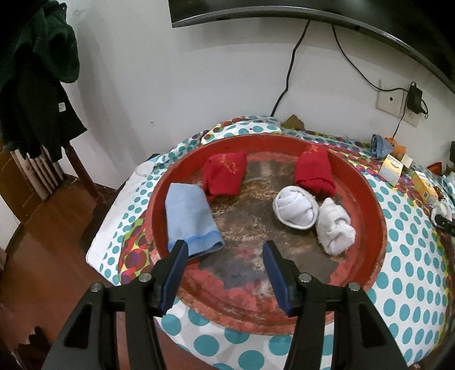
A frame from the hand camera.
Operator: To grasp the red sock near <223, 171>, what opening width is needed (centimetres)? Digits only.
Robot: 6.0
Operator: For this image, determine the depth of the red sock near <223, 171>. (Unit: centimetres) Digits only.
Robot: 23.8
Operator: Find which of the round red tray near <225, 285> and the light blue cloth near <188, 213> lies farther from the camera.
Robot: light blue cloth
